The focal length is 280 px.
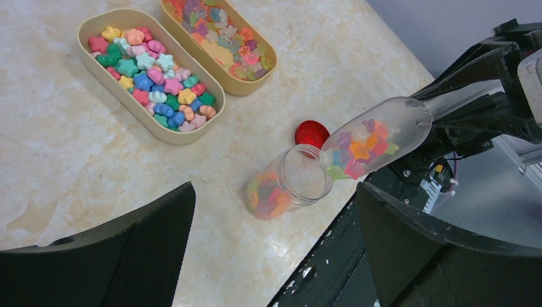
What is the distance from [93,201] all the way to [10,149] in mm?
97

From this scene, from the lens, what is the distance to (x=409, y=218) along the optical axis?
9.5 centimetres

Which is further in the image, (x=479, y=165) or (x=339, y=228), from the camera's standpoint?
(x=479, y=165)

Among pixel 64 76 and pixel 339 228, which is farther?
pixel 339 228

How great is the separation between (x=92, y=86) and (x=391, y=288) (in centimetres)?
38.9

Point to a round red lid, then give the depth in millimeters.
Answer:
(312, 133), 456 millimeters

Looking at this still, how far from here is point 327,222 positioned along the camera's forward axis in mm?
412

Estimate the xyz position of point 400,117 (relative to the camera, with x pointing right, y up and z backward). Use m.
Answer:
(0.118, 0.034, -0.260)

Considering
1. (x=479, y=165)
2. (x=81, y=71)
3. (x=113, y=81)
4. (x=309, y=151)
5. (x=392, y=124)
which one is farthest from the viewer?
(x=479, y=165)

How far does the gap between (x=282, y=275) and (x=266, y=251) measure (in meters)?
0.038

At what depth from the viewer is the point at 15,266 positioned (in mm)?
47

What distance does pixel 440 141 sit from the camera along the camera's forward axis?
0.484 m

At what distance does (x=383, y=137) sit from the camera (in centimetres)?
26.0

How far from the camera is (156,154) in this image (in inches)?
13.64

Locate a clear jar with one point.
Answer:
[287,185]

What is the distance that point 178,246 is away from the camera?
12.2 cm

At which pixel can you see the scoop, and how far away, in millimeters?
(384,131), 260 millimeters

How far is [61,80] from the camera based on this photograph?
33.1cm

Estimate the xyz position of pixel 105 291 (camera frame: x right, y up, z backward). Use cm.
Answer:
(-4.4, -3.6, -7.0)

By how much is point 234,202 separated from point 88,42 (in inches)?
10.81

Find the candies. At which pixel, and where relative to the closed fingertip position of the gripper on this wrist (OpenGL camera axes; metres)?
(153, 77), offset (-0.152, 0.115, -0.195)
